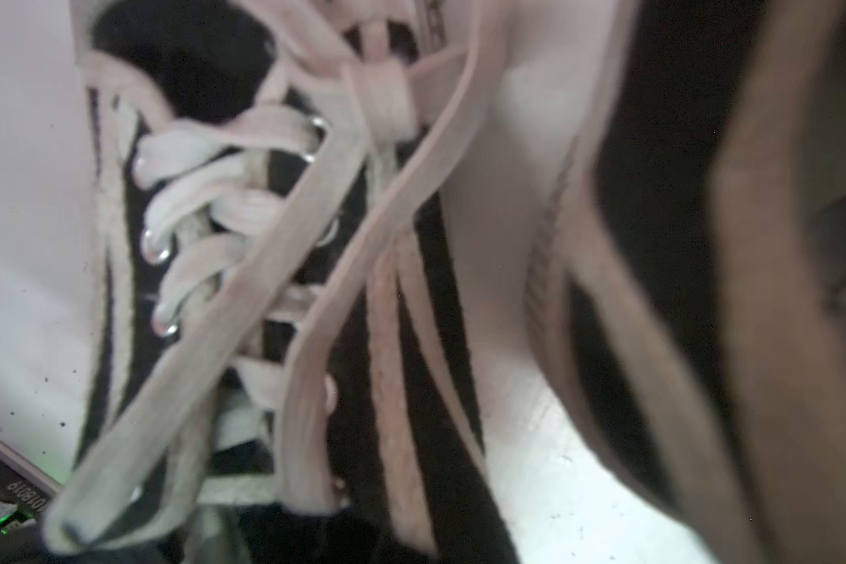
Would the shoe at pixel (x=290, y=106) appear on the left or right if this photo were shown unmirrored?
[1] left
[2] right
[1]

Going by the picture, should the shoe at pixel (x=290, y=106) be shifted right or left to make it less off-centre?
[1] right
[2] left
[1]

